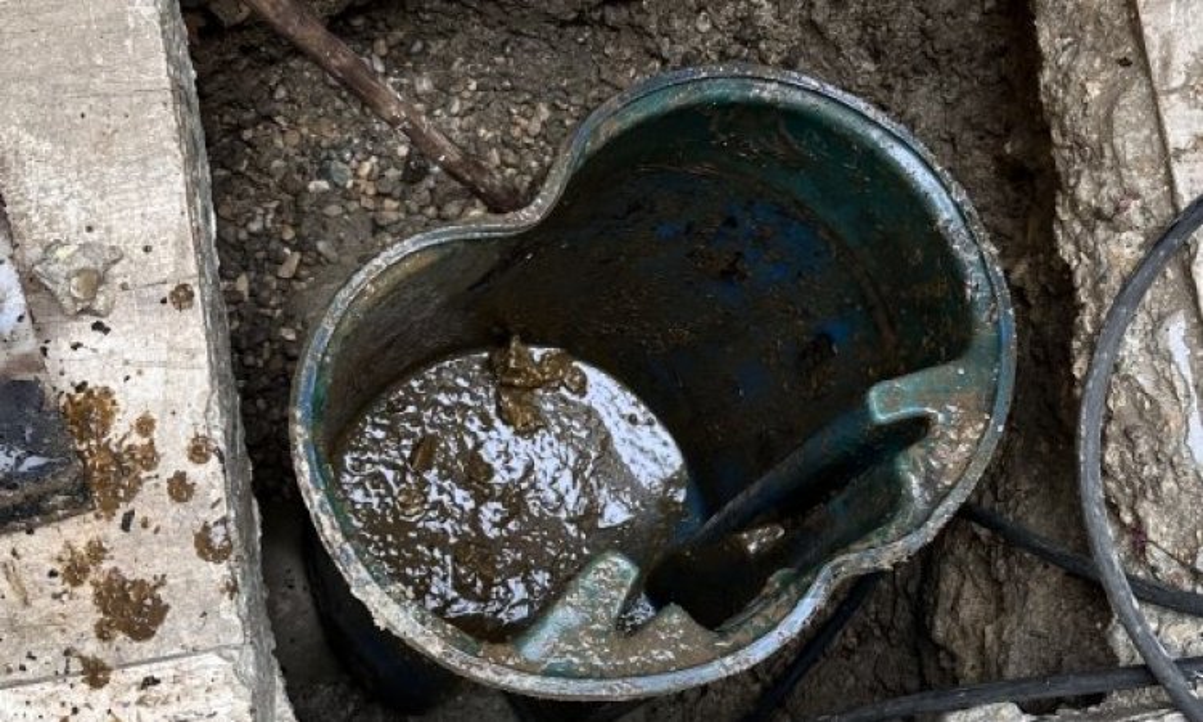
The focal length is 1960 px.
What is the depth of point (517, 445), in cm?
205.2
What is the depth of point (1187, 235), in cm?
159.1
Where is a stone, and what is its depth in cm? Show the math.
Location: (79, 276)
Edge pixels: (42, 252), (114, 299)
Span in pixels = sqrt((114 - 42)^2 + (299 - 252)^2) = 86 px
Physical span: about 6.5 cm
Depth = focal length * physical span / span in pixels = 1960 * 6.5 / 86 = 148.1 cm
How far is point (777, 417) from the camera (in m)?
1.938
